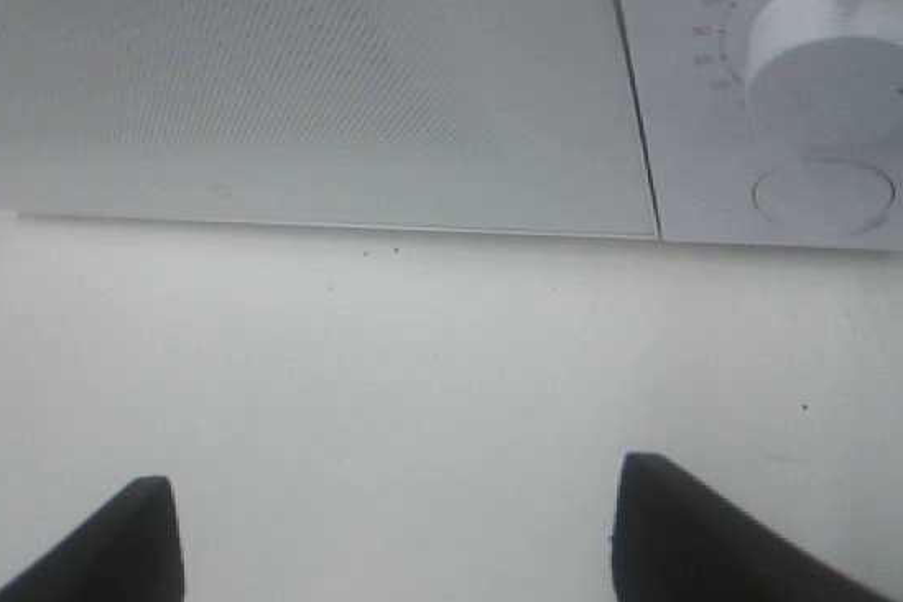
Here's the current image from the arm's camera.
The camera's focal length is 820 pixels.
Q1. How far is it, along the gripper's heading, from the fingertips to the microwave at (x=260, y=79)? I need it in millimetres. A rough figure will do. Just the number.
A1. 155

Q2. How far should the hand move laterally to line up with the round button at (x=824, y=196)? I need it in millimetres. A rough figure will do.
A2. right by 123

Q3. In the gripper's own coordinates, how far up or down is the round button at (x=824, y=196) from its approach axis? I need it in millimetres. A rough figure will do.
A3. up by 21

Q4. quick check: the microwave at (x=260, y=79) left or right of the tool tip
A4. left

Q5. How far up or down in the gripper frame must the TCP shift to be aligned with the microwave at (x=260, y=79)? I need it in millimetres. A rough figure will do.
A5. up by 49

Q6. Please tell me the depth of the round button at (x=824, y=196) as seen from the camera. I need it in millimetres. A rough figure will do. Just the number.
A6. 224

